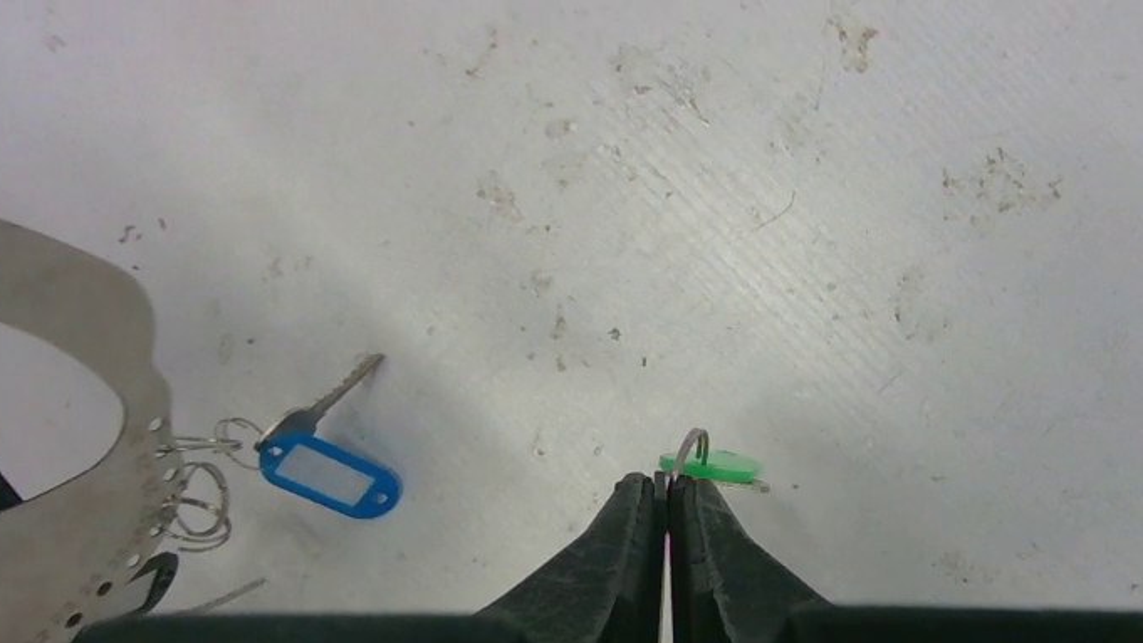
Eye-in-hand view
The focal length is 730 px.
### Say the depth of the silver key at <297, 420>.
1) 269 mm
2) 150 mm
1

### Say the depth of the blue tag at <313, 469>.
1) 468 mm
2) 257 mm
2

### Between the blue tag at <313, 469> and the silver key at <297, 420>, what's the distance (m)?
0.024 m

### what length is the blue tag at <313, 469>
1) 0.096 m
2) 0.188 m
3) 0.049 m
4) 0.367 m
3

